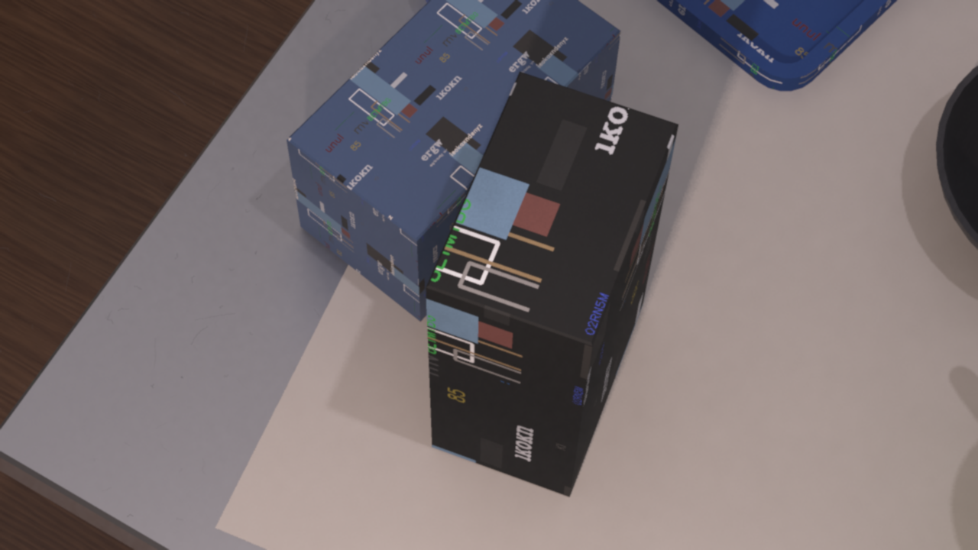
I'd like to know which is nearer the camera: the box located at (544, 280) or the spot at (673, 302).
the box located at (544, 280)

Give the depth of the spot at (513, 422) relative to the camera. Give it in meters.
0.765 metres

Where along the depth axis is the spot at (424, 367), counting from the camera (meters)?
0.841 metres

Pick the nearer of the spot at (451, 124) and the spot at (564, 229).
the spot at (564, 229)

